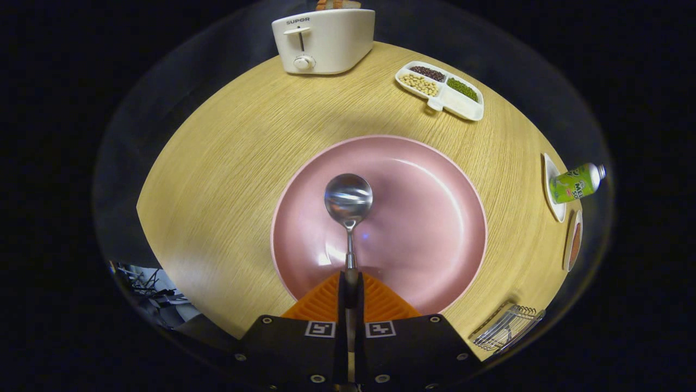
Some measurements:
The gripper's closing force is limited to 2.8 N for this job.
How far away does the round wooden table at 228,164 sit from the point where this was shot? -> 188mm
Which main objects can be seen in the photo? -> Spoon, pink dish, toaster, divided dish, green bottle, table, gripper
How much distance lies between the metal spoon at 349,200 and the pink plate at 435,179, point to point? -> 97mm
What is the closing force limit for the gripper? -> The gripper's closing force is limited to 2.8 N.
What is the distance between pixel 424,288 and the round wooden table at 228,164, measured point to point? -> 288mm
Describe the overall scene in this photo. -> A gripper holds a metal spoon over a large pink dish on a light wooden table. A white toaster and a divided white dish of beans or grains sit toward the far side. A green bottle and a few other items are near the right edge.
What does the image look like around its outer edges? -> Dark, with fisheye distortion
